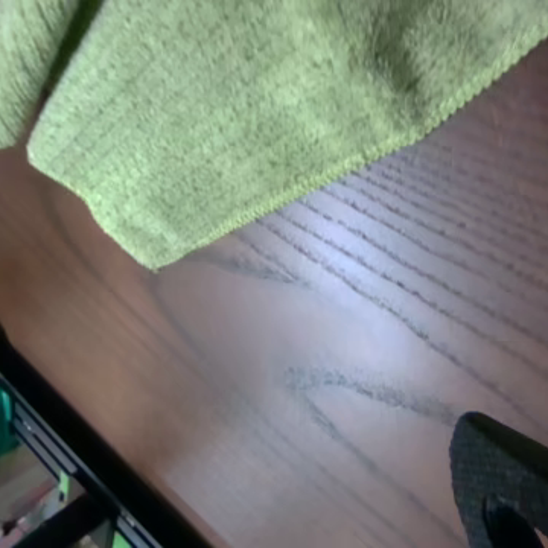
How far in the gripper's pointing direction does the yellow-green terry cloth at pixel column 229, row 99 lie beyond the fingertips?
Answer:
approximately 108 millimetres
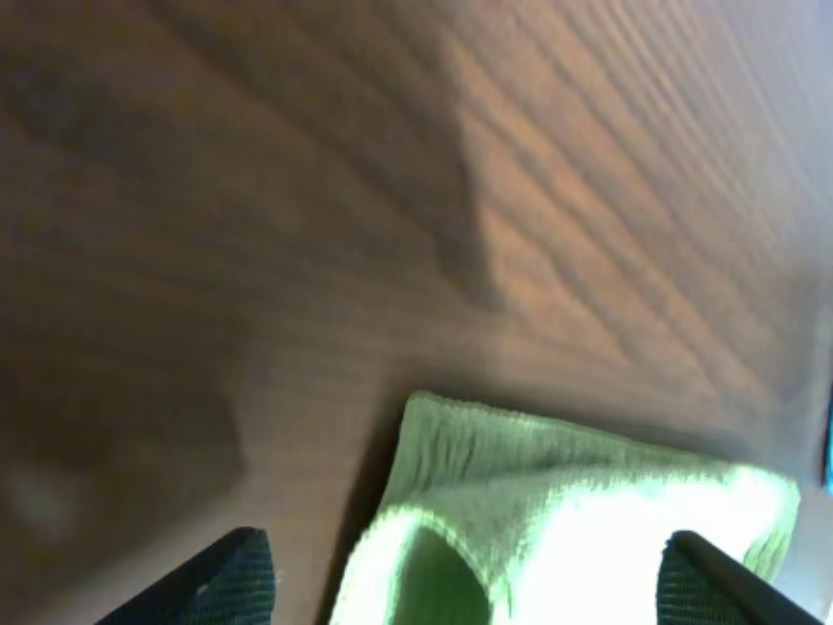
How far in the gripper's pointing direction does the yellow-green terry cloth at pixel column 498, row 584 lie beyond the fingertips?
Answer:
approximately 12 millimetres
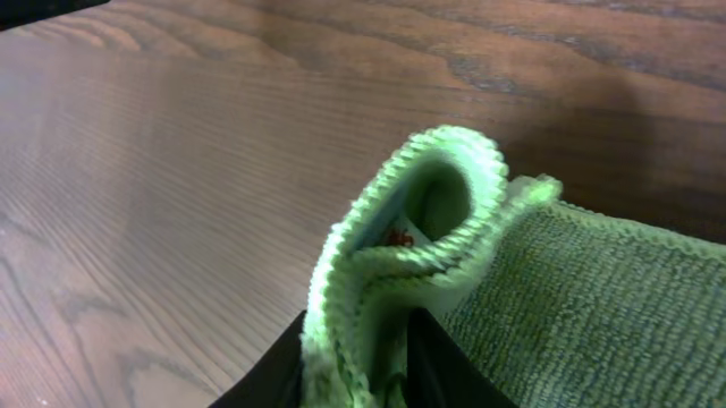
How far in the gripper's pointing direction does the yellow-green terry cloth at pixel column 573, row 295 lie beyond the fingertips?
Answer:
approximately 12 millimetres
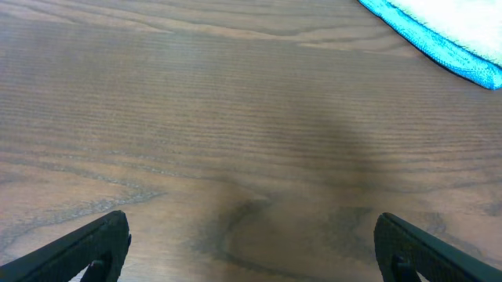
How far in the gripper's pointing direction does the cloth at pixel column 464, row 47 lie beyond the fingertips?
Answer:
approximately 234 millimetres
